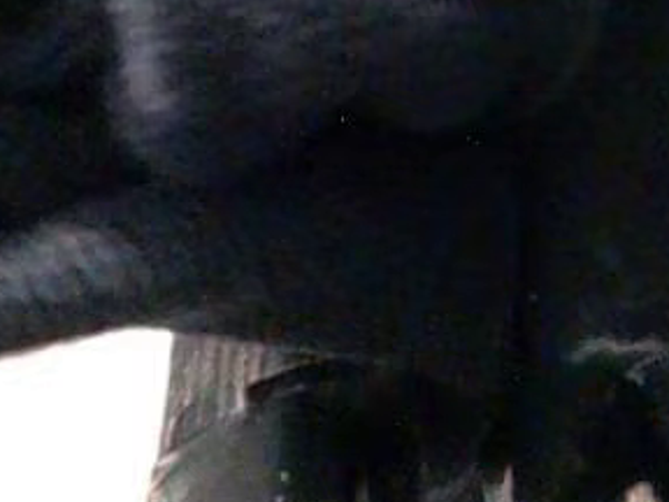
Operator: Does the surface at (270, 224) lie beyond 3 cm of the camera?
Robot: yes
